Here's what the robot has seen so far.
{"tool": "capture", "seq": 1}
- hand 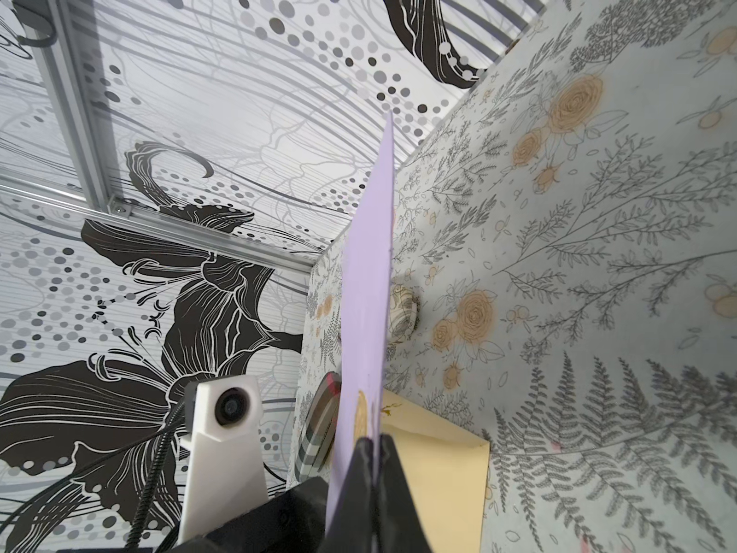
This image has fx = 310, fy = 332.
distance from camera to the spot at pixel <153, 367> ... 23 inches
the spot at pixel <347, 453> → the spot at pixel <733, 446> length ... 6 inches
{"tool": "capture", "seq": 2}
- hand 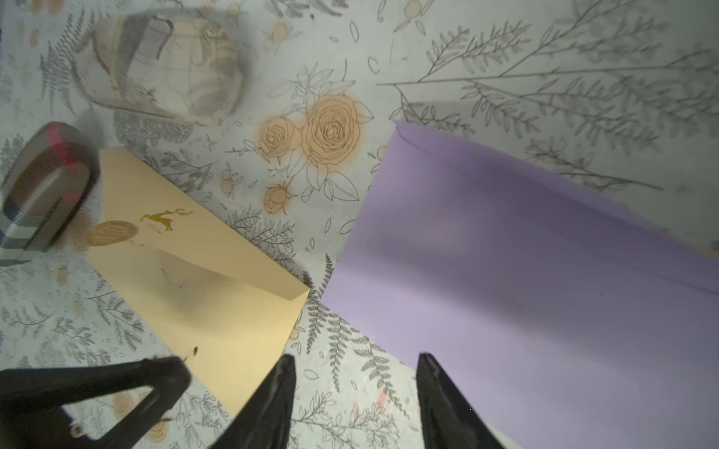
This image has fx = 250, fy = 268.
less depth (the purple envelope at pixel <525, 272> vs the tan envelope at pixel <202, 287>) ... the purple envelope
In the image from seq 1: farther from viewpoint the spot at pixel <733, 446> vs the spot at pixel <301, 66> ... the spot at pixel <301, 66>
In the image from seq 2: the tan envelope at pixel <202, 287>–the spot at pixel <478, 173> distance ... 8 inches
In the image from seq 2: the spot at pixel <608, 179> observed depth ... 4 inches
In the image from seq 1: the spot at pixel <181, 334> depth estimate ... 24 inches
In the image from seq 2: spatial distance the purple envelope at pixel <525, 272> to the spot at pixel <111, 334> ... 13 inches
